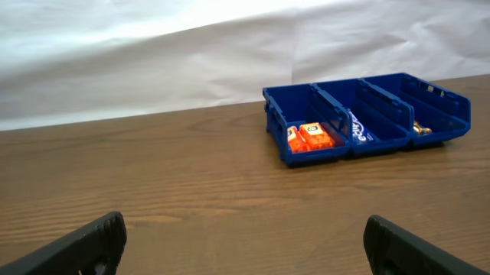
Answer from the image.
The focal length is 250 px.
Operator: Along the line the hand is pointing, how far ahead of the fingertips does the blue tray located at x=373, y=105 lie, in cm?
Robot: About 37.8 centimetres.
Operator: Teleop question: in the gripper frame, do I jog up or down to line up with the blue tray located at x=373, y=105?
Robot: Down.
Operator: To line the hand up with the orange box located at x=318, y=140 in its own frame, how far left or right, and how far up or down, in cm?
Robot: Right: 10.8 centimetres and down: 10.7 centimetres.
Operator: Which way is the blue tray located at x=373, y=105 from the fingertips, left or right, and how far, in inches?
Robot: Right: 8.7 inches.
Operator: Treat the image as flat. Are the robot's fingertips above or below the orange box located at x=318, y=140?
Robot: Below.
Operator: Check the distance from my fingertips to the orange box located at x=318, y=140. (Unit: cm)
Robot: About 32.9 centimetres.
